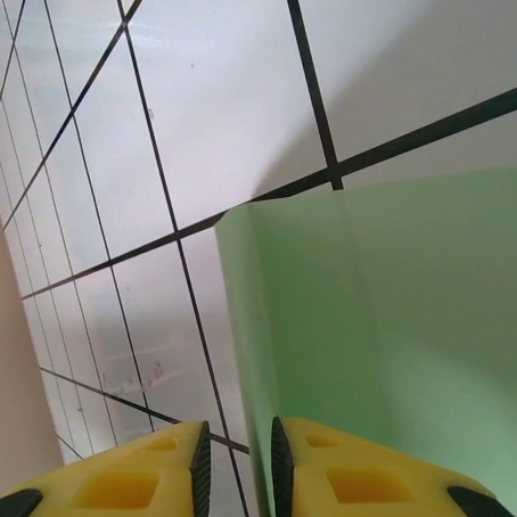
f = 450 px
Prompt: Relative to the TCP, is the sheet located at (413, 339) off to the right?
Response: Yes

